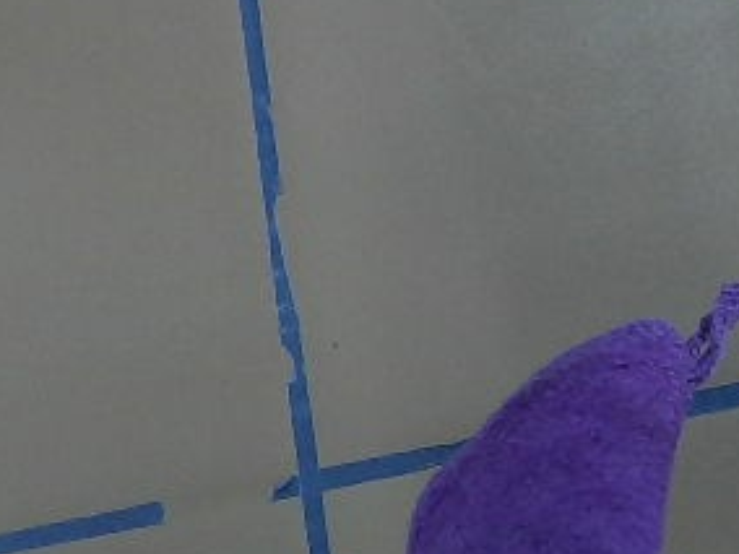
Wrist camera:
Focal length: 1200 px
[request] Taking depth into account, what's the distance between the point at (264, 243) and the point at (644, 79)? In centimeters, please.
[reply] 18.8 centimetres
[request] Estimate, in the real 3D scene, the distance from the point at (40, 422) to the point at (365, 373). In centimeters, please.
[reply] 16.3 centimetres
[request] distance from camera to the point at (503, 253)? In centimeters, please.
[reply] 52.0 centimetres
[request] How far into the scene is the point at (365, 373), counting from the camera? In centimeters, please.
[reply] 53.3 centimetres
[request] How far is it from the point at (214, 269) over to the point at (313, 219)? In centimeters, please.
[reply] 5.3 centimetres
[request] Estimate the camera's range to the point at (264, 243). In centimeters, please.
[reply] 56.1 centimetres
